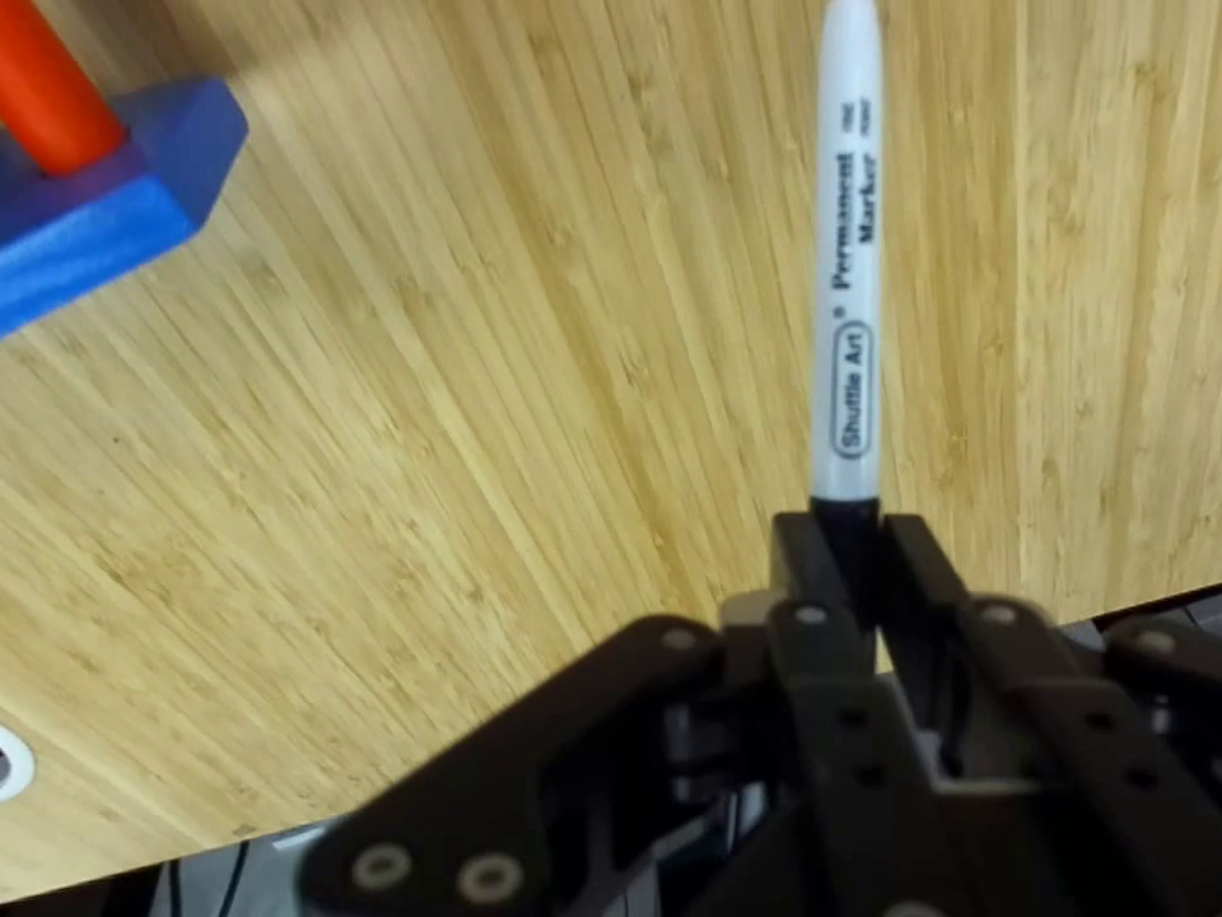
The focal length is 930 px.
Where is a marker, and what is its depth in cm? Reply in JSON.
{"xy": [848, 282], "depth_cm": 15.1}
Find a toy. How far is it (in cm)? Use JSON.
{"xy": [40, 255], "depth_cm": 18.2}
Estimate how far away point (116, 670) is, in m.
0.416
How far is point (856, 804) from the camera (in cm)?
8.4
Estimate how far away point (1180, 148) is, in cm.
31.6
